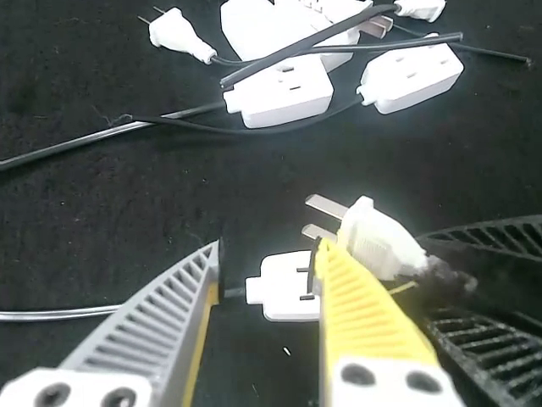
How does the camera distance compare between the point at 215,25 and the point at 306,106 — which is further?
the point at 215,25

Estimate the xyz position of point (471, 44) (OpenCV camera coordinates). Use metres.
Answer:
(0.136, -0.099, 0.249)

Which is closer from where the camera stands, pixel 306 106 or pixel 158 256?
pixel 158 256

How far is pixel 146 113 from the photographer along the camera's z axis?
21.0 centimetres

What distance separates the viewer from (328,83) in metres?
0.204

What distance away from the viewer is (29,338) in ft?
0.533

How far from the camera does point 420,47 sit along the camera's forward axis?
216 mm

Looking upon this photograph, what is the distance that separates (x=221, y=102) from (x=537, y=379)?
178 millimetres

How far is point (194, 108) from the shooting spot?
0.697ft

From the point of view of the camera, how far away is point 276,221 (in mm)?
192

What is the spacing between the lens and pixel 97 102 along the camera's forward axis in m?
0.211

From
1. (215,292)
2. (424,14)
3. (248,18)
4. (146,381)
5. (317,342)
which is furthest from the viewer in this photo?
(424,14)

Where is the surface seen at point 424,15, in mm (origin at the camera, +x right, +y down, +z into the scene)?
(104, -115, 245)

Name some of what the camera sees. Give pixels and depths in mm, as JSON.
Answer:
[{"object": "outlet socket", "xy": [284, 289], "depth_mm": 164}]

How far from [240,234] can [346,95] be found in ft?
0.345

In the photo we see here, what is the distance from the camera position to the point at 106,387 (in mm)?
68

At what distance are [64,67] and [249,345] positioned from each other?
0.180m

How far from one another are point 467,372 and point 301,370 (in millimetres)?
93
